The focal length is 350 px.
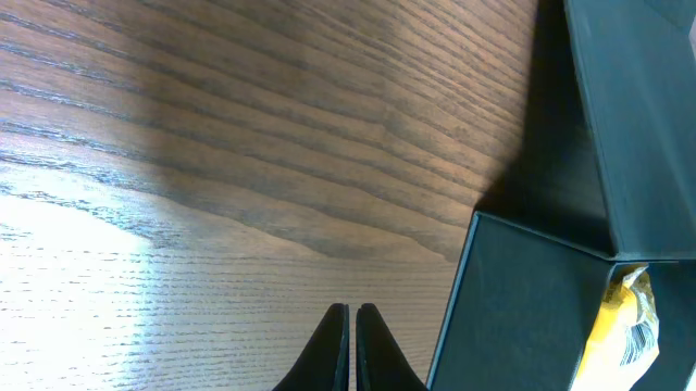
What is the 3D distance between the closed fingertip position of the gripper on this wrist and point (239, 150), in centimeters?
8.5

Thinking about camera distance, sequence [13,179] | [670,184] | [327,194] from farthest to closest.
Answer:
[670,184], [327,194], [13,179]

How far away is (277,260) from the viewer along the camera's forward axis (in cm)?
16.7

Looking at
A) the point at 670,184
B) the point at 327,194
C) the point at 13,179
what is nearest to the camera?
the point at 13,179

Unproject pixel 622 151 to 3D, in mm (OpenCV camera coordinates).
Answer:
(140, -23, 180)

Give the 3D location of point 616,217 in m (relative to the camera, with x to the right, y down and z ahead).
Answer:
(0.121, 0.010, 0.159)

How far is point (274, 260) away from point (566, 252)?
0.473 feet

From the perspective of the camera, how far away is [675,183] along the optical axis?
0.694 feet

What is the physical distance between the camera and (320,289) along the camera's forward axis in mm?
183

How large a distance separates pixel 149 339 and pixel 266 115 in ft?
0.350

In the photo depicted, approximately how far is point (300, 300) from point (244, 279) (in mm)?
33

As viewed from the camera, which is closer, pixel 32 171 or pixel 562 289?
pixel 32 171

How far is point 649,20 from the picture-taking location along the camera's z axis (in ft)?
0.836

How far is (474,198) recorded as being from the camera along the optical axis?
221 millimetres

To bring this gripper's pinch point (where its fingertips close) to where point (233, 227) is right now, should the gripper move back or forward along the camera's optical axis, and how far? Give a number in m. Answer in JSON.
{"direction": "forward", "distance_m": 0.058}

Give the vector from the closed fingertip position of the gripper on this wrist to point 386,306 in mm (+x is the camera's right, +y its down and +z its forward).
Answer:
(22, 32, 113)

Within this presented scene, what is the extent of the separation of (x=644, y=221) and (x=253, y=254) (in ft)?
0.628

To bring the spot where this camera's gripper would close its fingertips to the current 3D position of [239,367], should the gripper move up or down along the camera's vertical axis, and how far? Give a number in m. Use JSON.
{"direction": "down", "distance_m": 0.051}

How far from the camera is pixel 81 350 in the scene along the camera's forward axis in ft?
0.448

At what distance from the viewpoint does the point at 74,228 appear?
0.411 ft

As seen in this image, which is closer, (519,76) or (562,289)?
(562,289)

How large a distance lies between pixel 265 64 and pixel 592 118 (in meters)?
0.154

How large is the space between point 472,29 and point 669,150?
5.94 inches

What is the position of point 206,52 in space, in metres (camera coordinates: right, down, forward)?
(-0.054, -0.053, 0.131)

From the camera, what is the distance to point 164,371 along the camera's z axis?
15.5 centimetres

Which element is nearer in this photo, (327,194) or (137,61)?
(137,61)

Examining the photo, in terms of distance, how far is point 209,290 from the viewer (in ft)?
0.508
